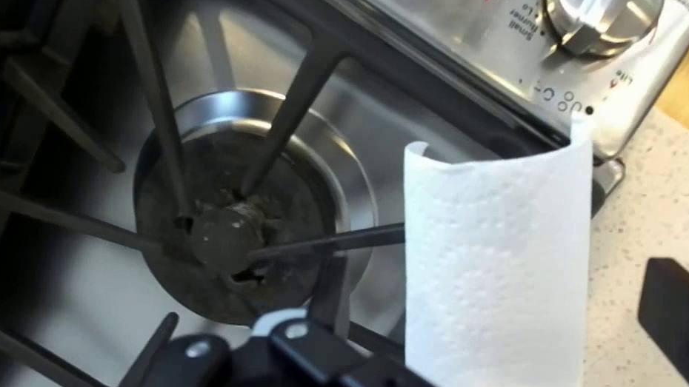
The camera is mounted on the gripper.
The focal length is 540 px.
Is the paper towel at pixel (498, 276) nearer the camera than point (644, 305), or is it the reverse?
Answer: point (644, 305)
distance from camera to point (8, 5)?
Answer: 26.7cm
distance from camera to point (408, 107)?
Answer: 30.8cm
